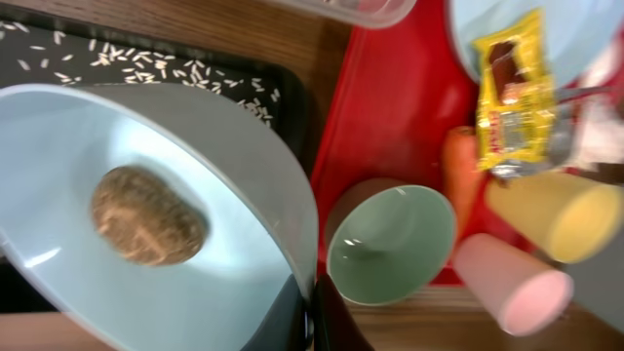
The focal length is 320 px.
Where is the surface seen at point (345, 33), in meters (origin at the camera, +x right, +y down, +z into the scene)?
(0.024, -0.104, 0.230)

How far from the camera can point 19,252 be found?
10.5cm

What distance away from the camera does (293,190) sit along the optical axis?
0.299 ft

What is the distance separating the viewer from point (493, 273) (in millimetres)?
302

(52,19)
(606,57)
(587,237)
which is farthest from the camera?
(606,57)

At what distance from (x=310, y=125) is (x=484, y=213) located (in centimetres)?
21.3

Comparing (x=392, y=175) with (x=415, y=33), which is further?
(x=392, y=175)

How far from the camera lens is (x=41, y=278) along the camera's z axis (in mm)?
108

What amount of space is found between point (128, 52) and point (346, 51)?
5.78 inches

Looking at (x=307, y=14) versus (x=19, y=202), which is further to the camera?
(x=307, y=14)

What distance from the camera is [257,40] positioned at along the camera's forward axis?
0.22 m

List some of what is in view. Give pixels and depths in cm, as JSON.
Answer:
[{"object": "yellow wrapper", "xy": [512, 88], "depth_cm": 23.9}]

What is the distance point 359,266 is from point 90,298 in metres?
0.23

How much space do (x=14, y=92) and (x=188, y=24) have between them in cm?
14.8

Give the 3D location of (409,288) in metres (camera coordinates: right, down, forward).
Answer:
(0.089, 0.102, 0.289)

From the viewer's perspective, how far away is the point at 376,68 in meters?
0.24

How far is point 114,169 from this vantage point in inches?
4.56

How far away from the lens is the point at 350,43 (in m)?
0.23
